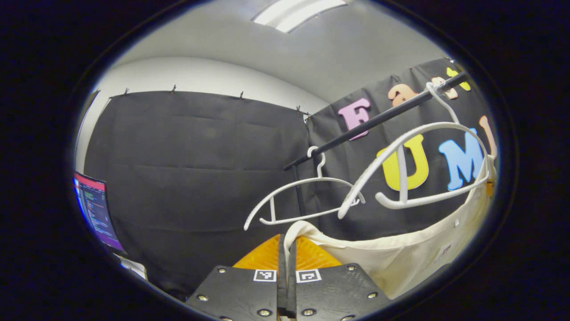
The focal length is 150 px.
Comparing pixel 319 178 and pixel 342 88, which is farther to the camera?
pixel 342 88

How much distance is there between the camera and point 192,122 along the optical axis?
0.793m

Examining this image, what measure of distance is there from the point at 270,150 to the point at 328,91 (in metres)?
2.499

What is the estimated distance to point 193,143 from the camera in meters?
0.748

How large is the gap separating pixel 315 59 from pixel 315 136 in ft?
6.111

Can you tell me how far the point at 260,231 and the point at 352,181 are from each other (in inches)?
26.55

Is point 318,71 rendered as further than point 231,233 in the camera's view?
Yes

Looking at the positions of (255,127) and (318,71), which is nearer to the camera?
(255,127)

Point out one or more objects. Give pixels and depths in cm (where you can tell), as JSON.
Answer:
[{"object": "empty hanger", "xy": [307, 196]}, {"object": "cream garment", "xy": [401, 254]}, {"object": "black rail", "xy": [374, 120], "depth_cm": 21.9}]

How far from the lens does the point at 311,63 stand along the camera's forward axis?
1.926m

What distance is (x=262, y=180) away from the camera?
0.886m

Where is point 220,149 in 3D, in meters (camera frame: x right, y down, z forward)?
(-0.404, -0.099, 0.836)

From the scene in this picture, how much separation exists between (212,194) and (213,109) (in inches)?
28.39

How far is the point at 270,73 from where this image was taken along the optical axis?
7.157 feet

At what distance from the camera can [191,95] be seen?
0.865 meters

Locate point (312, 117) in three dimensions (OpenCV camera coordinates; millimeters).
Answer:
(287, -529, 1378)

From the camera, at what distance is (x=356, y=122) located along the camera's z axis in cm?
92.9

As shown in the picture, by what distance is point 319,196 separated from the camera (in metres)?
0.961
